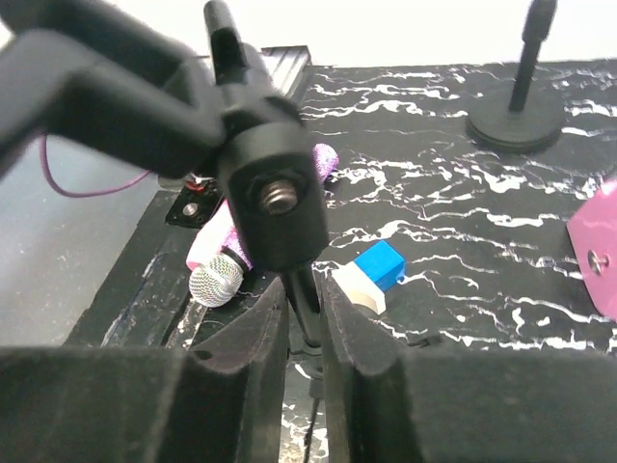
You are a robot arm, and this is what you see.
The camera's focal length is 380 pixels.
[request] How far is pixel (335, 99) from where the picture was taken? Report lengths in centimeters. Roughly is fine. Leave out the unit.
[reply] 58
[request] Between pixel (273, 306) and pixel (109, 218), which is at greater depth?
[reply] pixel (109, 218)
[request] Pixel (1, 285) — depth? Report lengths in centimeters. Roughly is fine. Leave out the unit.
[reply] 51
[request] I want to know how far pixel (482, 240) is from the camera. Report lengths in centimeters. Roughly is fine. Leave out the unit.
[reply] 39
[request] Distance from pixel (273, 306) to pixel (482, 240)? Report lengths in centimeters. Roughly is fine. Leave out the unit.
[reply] 34
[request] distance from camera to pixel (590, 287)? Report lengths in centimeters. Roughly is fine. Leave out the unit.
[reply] 33
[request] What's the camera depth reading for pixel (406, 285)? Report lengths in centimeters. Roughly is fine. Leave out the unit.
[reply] 38
